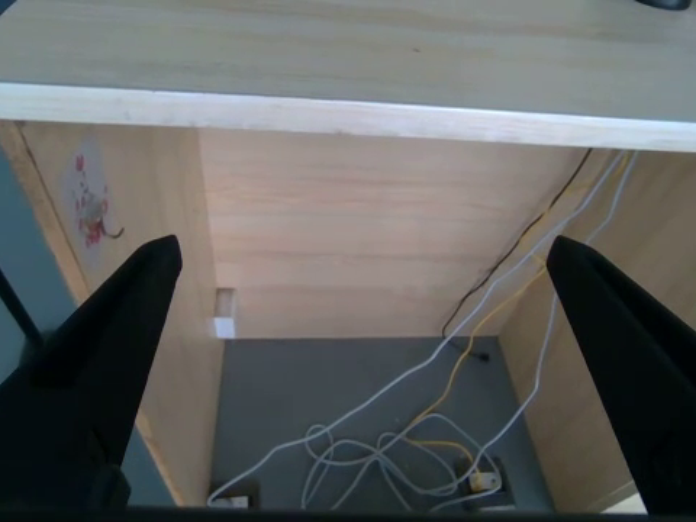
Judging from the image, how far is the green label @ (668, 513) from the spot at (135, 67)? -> This photo doesn't show any green label.
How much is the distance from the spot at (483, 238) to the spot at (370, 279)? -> Somewhere around 259 mm.
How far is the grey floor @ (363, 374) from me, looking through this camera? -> The grey floor @ (363, 374) sits about 1214 mm away.
